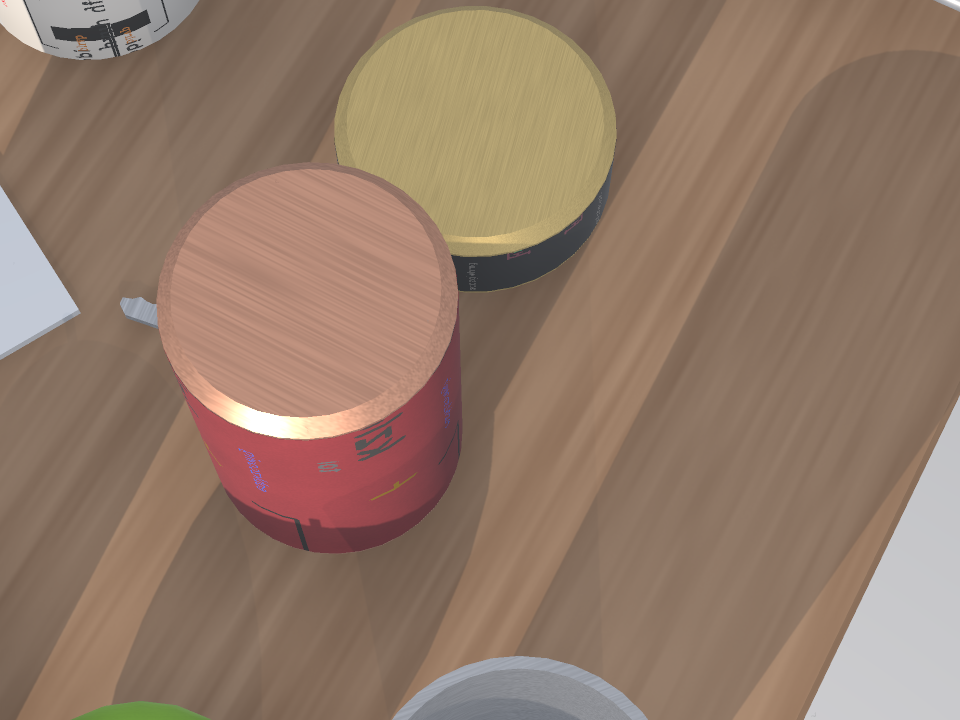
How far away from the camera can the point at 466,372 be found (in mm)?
558

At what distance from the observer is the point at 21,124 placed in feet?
1.935

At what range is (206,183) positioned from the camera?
0.582 metres

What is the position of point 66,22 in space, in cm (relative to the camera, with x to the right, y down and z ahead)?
(-12.8, -10.5, 57.1)

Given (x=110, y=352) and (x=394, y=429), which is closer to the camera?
(x=394, y=429)

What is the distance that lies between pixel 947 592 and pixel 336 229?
108.3 cm

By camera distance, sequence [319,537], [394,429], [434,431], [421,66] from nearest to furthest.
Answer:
[394,429] → [434,431] → [319,537] → [421,66]

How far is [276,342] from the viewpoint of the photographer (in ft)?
1.454

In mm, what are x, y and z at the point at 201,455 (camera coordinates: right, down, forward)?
(-83, 28, 549)

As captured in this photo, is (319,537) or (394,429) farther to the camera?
(319,537)

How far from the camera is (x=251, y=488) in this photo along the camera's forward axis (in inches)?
19.34

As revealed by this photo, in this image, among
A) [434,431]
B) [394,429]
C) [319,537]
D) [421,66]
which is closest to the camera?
[394,429]

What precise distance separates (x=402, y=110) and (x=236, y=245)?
11.5 cm

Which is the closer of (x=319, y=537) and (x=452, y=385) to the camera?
(x=452, y=385)

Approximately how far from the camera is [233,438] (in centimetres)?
45.2

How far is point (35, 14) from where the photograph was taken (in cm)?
57.0

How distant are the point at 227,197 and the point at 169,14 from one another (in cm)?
15.2

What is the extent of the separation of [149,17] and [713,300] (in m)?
0.198

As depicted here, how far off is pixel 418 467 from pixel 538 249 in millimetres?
87

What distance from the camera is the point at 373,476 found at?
1.560ft

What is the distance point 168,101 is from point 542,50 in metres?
0.124

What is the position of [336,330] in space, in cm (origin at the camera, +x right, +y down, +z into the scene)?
(-3.5, -0.7, 44.4)

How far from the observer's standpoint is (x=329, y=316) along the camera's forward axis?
446 millimetres
